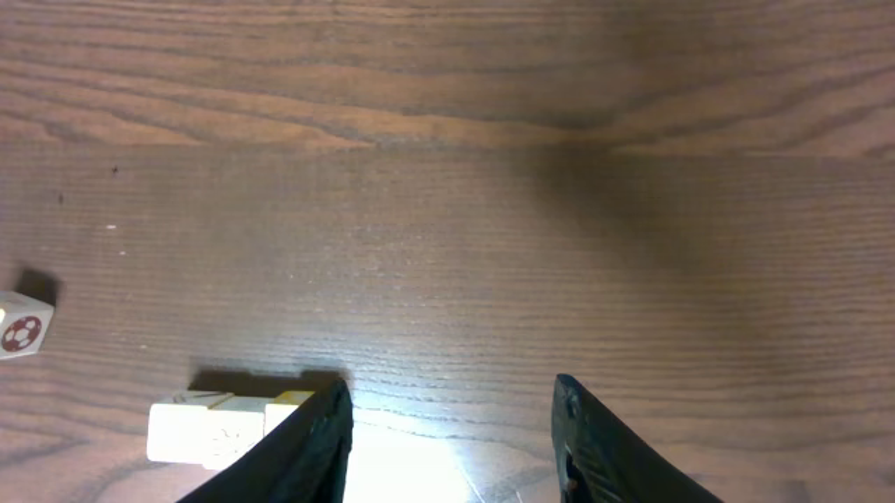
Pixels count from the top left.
How far is the block at (25, 313) from where the fingertips are?
About 28.5 cm
